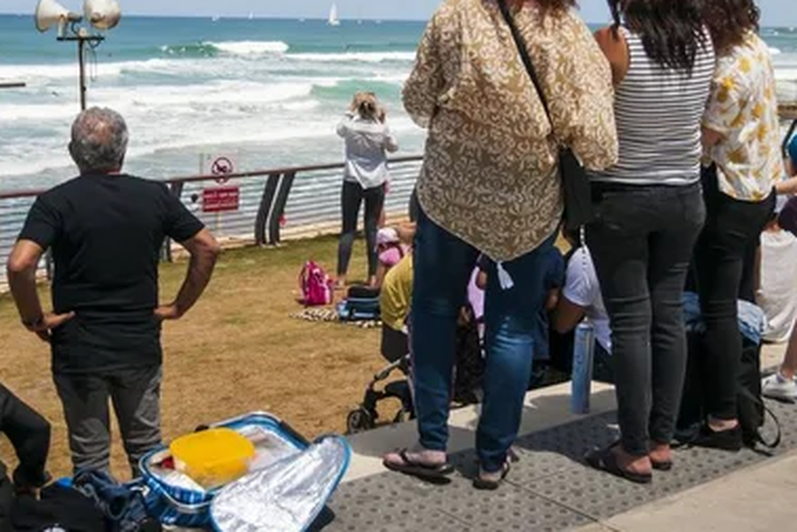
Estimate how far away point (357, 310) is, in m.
8.64
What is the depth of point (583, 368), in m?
4.53
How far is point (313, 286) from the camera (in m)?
9.38
